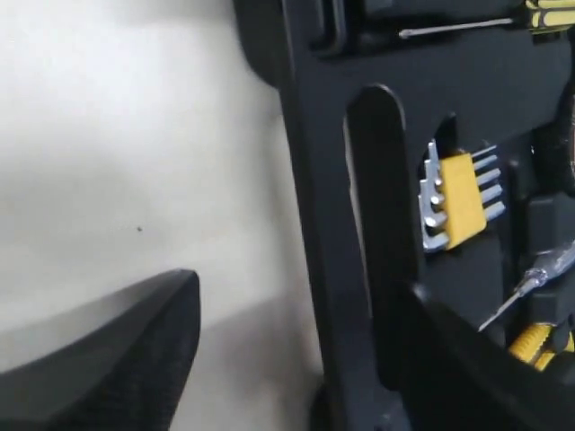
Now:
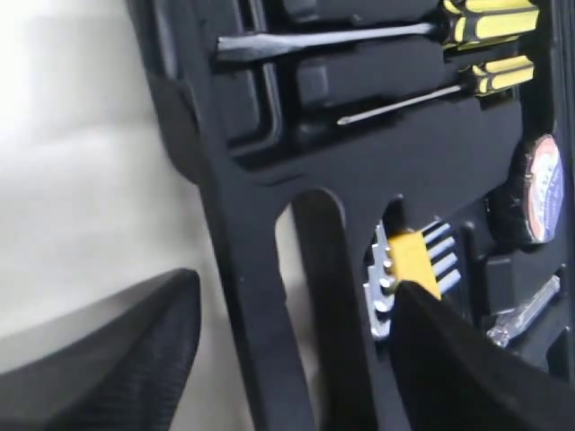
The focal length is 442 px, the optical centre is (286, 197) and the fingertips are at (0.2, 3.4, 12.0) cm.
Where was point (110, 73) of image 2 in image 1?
out of view
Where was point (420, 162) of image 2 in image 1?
[475, 84]
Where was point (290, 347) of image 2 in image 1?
[349, 224]
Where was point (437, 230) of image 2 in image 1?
[485, 159]
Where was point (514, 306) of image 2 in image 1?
[554, 248]
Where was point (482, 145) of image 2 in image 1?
[532, 79]
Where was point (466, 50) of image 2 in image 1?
out of view
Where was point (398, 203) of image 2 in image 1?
[452, 121]
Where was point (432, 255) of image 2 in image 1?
[480, 182]
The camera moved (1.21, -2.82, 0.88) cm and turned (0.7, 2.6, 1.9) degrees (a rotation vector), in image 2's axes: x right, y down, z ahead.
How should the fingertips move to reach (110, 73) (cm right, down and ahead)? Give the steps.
Same point in image 1: out of view, so can't triangulate
Depth ≈ 11.2 cm
Right of the camera = (x - centre x) · depth / focal length = (110 - 286) · 11.2 / 442 = -4.5 cm
Down from the camera = (y - centre y) · depth / focal length = (73 - 197) · 11.2 / 442 = -3.1 cm
Offset = (right, down, depth) - fingertips = (-4.5, -3.1, 11.2) - (0.2, 3.4, 12.0) = (-4.7, -6.5, -0.8) cm
Would closing now pinch that exact spot? no
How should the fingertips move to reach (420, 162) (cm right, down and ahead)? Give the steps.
Same point in image 1: (475, 84)
Lens distortion: small
Without the rotation = (475, 84) rotated by (-0.7, -2.6, -1.9) degrees = (448, 86)
Shift in y = 86 - 162 = -76 px
Pixels from centre = 86 - 197 = -111 px
Depth = (focal length · move down - pixels from centre · move ahead) / shift = (442 · (-2.82) - (-111) · 0.88) / (-76) = (-1246.44 - (-97.68)) / (-76) = -1148.76 / (-76) = 15.1 cm
Right of the camera = (x - centre x) · depth / focal length = (420 - 286) · 15.1 / 442 = 4.6 cm
Down from the camera = (y - centre y) · depth / focal length = (162 - 197) · 15.1 / 442 = -1.2 cm
Offset = (right, down, depth) - fingertips = (4.6, -1.2, 15.1) - (0.2, 3.4, 12.0) = (4.4, -4.6, 3.1) cm
Would closing now pinch that exact spot? no
